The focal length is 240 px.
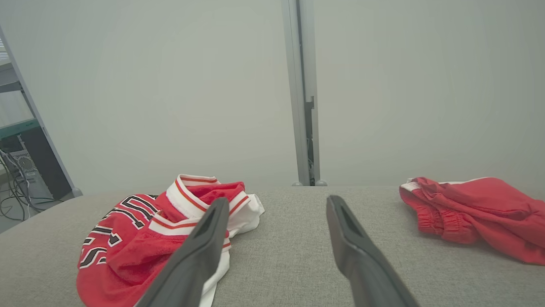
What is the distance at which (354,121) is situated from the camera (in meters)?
0.694

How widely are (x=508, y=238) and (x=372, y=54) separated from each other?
20.27 inches

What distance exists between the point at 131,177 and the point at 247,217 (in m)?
0.794

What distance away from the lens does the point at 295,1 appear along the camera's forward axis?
642mm

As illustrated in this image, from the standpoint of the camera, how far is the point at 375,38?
0.617m

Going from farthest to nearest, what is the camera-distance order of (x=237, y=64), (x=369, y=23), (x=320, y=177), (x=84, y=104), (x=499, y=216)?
(x=84, y=104), (x=320, y=177), (x=237, y=64), (x=369, y=23), (x=499, y=216)

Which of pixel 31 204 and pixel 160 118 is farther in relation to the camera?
pixel 31 204

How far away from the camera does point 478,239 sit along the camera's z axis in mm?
256

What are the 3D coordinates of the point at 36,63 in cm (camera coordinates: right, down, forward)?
(-81.0, -31.1, 84.6)

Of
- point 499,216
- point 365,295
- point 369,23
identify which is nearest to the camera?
point 365,295

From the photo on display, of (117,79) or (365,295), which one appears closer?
(365,295)

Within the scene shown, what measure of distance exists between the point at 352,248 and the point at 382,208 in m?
0.326

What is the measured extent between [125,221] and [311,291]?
0.216 meters

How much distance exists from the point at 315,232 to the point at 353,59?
19.60 inches

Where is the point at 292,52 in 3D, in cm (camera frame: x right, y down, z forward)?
(5.2, -26.3, 67.4)

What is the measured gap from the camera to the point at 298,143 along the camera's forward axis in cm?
75.3

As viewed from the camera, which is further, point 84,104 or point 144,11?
point 84,104

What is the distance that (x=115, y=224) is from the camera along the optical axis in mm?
259

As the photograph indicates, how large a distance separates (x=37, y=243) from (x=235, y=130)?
528 millimetres

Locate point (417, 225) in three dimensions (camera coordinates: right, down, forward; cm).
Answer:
(19.1, 9.5, 31.0)

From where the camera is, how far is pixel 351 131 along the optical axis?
70.5cm

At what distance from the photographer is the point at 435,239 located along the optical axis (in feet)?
0.917

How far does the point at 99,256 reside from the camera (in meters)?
0.238
